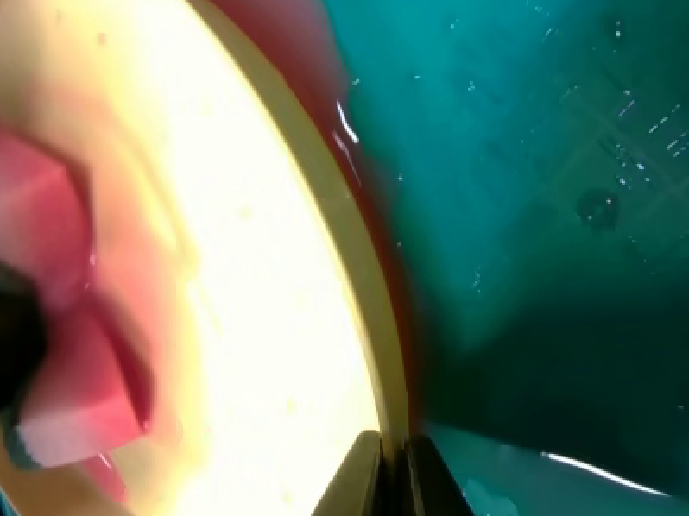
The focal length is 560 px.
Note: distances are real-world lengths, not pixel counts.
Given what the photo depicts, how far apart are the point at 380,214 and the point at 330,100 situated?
22 mm

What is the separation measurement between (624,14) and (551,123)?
16 millimetres

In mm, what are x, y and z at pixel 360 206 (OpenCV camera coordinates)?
(3, -9, 101)

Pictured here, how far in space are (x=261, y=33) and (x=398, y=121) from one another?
33mm

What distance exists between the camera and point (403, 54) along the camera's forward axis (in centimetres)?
8.9

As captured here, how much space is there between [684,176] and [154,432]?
0.14 metres

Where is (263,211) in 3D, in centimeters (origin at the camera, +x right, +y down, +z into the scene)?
(-1.6, -0.9, 11.4)

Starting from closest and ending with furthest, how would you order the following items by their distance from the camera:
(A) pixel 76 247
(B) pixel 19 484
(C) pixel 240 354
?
(C) pixel 240 354 → (A) pixel 76 247 → (B) pixel 19 484

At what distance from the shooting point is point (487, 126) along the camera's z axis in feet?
0.28

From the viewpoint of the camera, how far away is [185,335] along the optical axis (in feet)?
0.46

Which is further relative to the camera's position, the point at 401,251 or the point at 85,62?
the point at 85,62

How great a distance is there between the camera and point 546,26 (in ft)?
0.25

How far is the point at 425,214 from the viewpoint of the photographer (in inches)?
3.71

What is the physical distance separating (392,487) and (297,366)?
4.2 centimetres

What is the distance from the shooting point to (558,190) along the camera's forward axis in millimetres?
80

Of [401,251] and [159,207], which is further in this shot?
[159,207]

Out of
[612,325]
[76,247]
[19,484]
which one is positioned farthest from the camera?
[19,484]

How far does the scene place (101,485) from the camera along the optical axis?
7.27 inches

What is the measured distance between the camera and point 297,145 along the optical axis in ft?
0.33

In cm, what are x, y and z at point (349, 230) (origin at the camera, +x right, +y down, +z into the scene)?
(0.1, -0.5, 10.0)

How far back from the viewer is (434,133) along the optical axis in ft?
0.29

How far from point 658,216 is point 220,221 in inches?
3.35

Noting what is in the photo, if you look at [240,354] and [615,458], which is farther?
[240,354]
